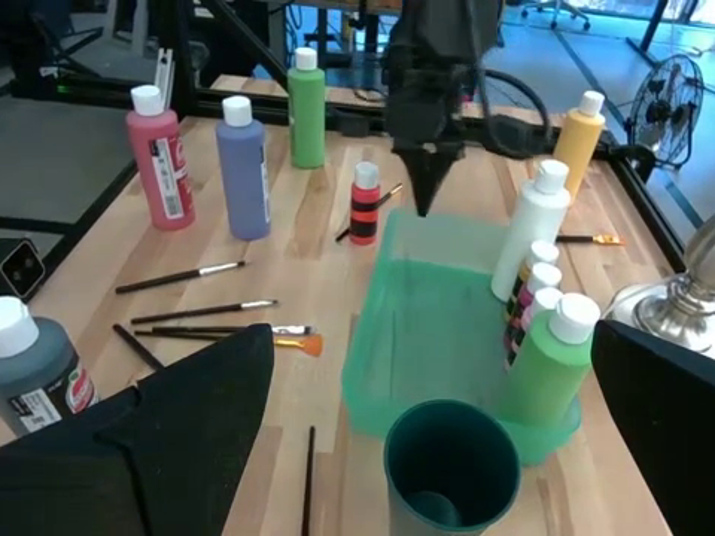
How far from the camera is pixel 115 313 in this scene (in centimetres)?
49.6

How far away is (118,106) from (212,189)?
33.8 cm

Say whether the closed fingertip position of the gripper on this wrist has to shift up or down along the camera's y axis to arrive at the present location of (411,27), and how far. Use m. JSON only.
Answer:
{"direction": "up", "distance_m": 0.211}

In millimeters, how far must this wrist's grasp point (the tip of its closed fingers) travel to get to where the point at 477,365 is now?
381

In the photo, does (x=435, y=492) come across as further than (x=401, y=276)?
No

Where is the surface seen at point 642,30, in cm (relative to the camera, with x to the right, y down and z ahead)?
(268.8, -224.0, 425.7)

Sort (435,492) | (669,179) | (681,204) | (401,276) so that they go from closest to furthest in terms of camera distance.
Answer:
(435,492) → (401,276) → (681,204) → (669,179)

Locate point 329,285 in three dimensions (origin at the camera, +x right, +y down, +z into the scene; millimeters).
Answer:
(-29, 19, 542)

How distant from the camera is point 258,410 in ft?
0.32

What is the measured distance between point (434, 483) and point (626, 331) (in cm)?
30.7

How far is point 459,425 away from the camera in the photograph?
318mm

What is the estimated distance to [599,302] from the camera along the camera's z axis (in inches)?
21.21

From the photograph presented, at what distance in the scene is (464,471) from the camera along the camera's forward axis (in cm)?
33.8

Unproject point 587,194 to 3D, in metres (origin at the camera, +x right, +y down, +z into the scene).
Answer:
(0.359, -0.115, 0.718)

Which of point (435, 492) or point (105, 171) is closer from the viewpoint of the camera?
point (435, 492)

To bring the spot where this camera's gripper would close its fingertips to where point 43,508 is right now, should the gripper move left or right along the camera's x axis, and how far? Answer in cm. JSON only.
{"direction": "left", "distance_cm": 5.0}

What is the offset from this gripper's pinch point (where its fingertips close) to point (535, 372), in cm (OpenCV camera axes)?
(10.6, 5.6, 22.2)

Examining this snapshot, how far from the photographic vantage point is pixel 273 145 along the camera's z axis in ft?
2.53

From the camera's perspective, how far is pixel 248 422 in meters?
0.09

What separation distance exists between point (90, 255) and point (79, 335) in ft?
0.39

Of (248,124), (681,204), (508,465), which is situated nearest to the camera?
(508,465)

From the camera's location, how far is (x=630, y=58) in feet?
13.01

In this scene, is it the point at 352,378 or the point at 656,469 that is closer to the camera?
the point at 656,469

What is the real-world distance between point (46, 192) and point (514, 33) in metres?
3.90

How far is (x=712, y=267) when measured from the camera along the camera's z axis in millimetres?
392

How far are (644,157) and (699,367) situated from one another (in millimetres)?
839

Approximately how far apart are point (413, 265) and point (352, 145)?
0.988 ft
